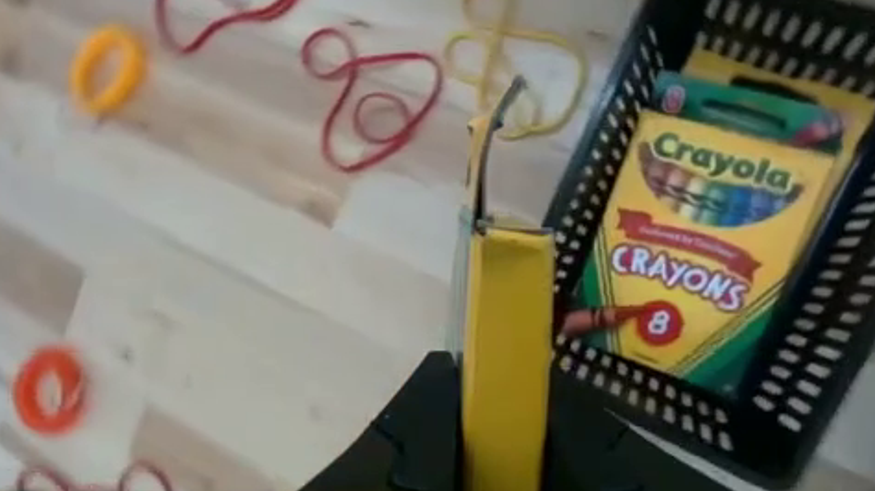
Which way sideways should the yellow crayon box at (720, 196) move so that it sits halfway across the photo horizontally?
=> left
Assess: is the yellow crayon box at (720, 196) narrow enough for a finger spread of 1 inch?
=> No.
